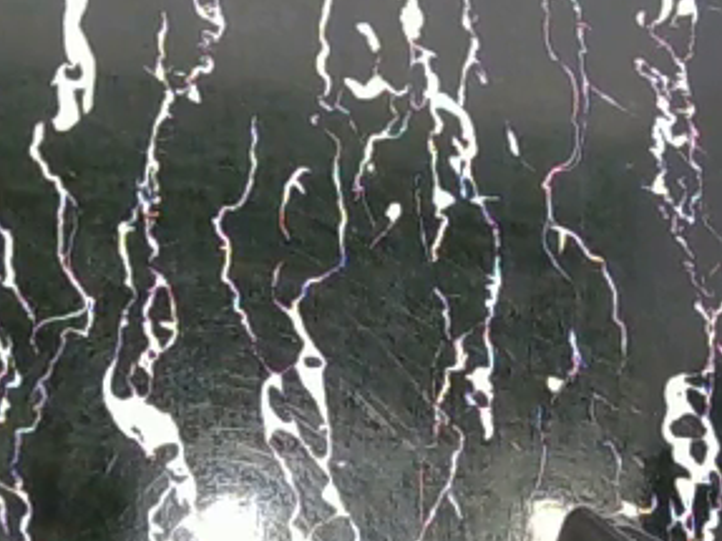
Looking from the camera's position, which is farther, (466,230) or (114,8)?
(466,230)

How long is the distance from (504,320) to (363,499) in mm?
89

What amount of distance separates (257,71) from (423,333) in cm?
11.3

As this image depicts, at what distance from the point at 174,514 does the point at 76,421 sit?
0.045 meters

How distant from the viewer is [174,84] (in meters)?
0.355

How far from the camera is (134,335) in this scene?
330 mm

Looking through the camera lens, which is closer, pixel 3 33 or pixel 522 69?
pixel 3 33

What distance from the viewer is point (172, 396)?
1.081 ft

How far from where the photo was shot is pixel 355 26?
0.385 m

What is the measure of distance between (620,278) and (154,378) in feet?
0.622

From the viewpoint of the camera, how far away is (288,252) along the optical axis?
355 mm

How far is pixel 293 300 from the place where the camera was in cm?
35.2

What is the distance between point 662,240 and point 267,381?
0.579 feet

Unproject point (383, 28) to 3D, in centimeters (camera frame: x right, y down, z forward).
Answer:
(0.8, -9.0, 38.9)

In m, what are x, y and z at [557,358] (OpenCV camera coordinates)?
(0.075, 0.035, 0.383)

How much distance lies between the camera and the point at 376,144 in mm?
377

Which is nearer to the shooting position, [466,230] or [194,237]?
[194,237]

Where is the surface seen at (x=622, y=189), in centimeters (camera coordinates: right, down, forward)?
(10.4, -3.1, 41.0)

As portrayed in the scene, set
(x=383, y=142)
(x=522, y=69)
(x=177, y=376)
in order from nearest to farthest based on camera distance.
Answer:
(x=177, y=376), (x=383, y=142), (x=522, y=69)

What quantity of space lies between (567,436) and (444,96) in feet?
0.454

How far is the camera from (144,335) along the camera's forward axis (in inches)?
13.04

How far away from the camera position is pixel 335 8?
383 mm

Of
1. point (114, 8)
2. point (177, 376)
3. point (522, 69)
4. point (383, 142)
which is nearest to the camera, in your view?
point (177, 376)
